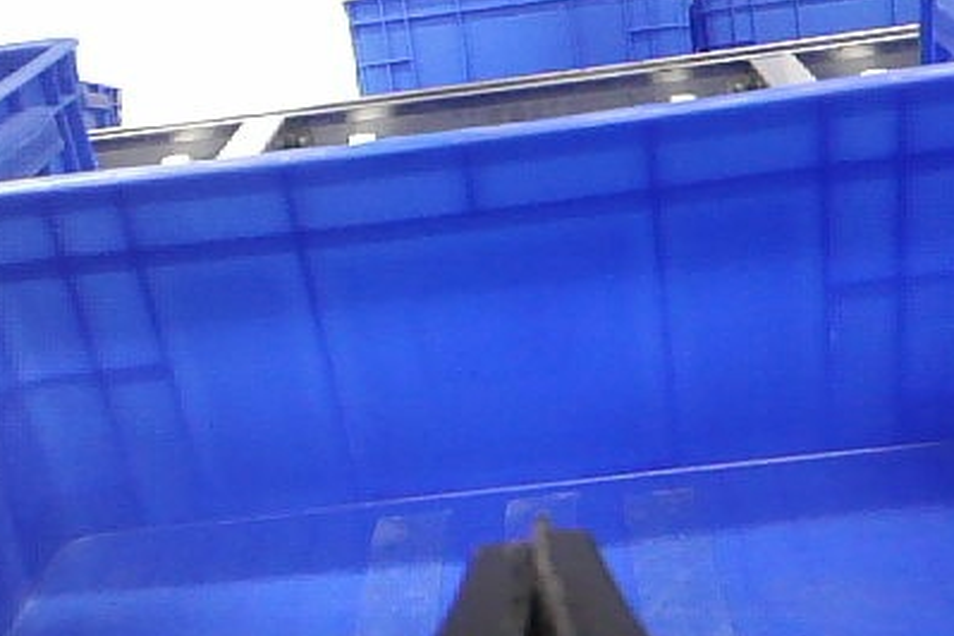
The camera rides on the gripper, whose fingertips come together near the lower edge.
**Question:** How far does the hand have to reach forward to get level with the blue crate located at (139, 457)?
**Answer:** 0.345 m

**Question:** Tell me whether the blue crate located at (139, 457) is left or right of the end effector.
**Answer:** Left

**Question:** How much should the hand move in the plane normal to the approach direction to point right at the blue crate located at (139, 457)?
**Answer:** 0.162 m left, 0.164 m down

